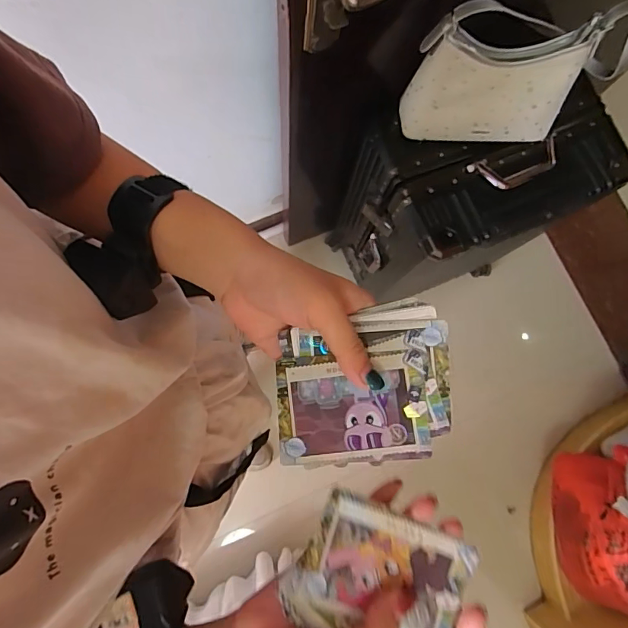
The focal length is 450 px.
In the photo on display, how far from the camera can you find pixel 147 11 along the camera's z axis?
517 millimetres

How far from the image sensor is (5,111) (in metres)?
0.229

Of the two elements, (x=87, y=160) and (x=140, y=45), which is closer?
(x=87, y=160)

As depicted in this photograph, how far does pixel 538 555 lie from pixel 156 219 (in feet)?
4.293

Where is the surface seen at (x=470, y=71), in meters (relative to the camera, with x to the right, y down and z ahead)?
(0.220, -0.341, 0.631)

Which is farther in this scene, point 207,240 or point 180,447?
point 180,447

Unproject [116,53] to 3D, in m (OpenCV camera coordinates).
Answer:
(-0.259, -0.342, 0.571)

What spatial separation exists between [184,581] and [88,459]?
100mm

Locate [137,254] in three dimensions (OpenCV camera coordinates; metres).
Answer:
(-0.115, -0.039, 0.287)

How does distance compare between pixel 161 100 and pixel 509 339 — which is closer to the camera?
pixel 161 100

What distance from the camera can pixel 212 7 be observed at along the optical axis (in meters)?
0.517

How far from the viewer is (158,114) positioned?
0.672m

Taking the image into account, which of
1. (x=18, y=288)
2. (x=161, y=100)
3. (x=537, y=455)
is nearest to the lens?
(x=18, y=288)

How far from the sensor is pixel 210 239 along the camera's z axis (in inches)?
10.79

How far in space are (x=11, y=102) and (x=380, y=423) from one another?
268 mm

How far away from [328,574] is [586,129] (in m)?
0.808

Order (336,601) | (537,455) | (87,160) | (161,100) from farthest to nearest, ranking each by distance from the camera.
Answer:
(537,455) > (161,100) > (87,160) > (336,601)

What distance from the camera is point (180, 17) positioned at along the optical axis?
1.734 ft

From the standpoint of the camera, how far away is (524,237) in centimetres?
109.0

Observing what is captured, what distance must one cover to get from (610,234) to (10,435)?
1.393m

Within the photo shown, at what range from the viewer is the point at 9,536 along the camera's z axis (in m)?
0.185

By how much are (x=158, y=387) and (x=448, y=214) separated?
0.591 metres

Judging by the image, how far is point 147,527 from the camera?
0.846 ft
